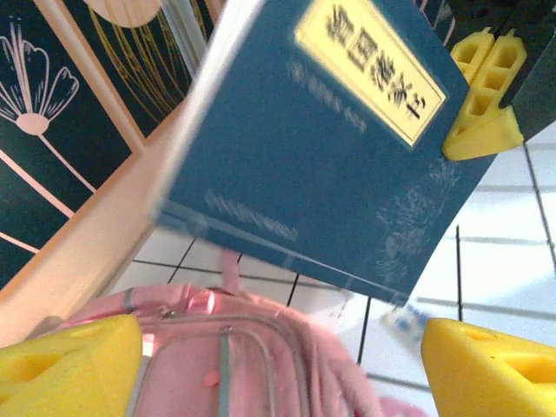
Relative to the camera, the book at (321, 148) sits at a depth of 6.0in.
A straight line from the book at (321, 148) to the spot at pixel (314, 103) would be 0.8in long.
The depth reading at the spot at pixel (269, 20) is 4.8in.
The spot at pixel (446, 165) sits 8.0in from the camera.
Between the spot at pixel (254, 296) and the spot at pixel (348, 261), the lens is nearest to the spot at pixel (348, 261).
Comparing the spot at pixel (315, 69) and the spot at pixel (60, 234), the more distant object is the spot at pixel (60, 234).
